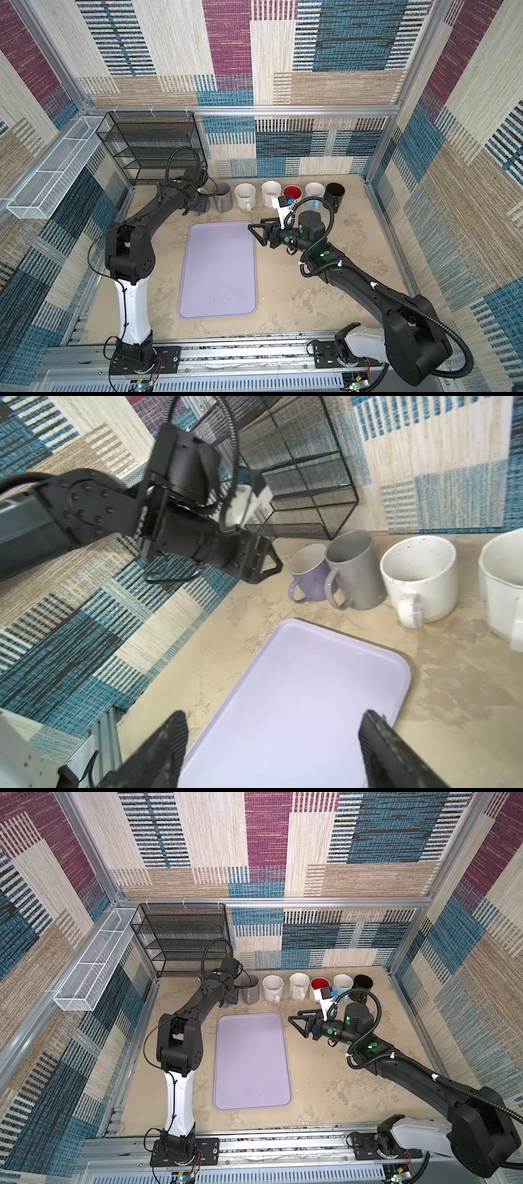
Q1. How far left/right must the TCP travel to sit in line with the lilac tray seen at (287,677)?
A1. 1.1 in right.

Q2. What advance is still needed to bring the fingertips level with the lilac tray seen at (287,677)?
A2. 9.6 in.

